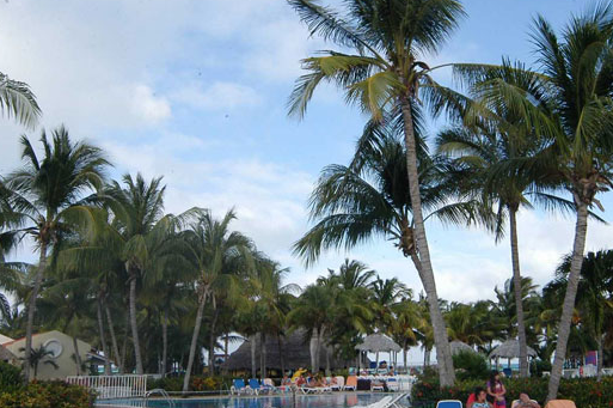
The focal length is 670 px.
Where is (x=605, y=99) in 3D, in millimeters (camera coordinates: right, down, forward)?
(5695, -1985, 12599)

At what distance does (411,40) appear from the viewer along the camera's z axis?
14979 mm

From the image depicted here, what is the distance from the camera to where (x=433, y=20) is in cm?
1474

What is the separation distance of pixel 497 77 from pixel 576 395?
22.5ft

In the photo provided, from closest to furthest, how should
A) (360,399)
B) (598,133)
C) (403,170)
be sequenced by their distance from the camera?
(598,133) < (403,170) < (360,399)

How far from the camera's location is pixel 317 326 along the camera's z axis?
3752 cm

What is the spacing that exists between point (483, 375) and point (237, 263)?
47.7 feet

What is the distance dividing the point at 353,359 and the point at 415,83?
1233 inches

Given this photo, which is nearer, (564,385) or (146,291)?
(564,385)

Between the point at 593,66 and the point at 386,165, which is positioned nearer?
the point at 593,66

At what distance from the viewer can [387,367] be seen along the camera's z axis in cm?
4397

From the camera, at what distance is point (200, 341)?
149 feet

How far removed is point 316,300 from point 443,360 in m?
22.0

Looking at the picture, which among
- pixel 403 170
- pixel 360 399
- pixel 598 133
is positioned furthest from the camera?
pixel 360 399

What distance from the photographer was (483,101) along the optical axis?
13070mm

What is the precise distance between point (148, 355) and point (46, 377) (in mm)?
9417

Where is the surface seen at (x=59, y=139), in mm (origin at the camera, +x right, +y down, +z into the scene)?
(-7051, -1831, 19709)

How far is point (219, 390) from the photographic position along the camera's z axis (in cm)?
3077

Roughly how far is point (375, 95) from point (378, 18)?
3.15 m

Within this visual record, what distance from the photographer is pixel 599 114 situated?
1240 cm

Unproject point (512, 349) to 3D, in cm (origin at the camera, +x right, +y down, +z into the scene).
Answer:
(893, 633, 2852)

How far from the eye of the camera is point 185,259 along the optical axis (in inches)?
1147

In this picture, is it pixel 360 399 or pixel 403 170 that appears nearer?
pixel 403 170
